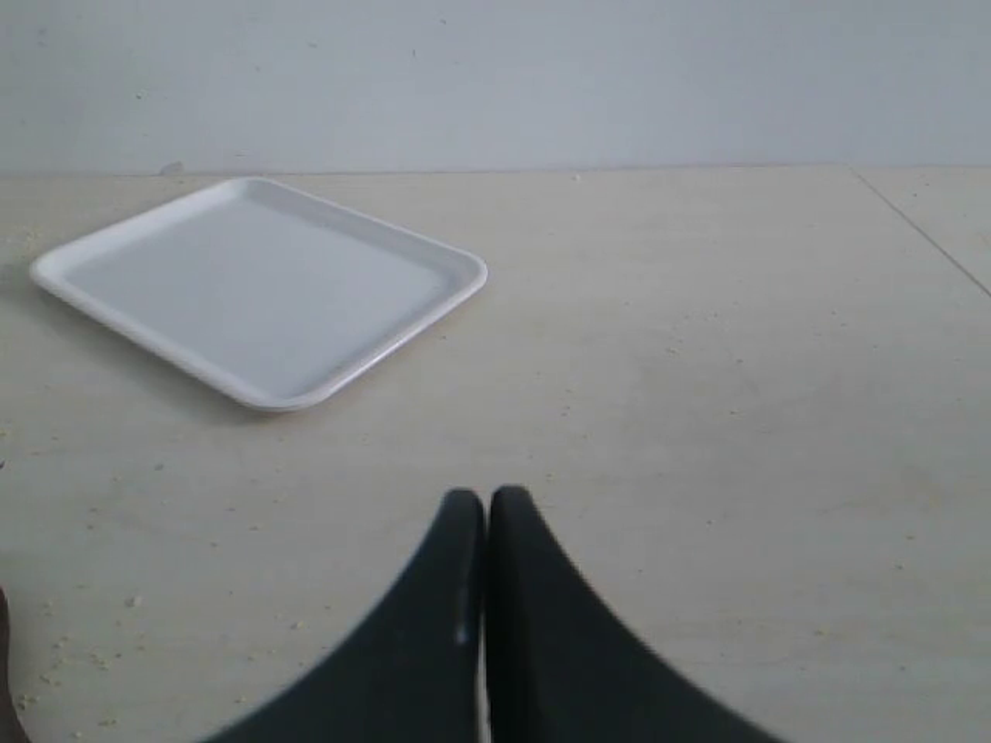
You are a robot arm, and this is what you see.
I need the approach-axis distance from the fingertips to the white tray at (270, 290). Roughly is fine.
38 cm
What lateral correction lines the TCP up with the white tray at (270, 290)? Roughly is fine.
14 cm to the left
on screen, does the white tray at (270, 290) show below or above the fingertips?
above
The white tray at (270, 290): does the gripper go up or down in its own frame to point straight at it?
down
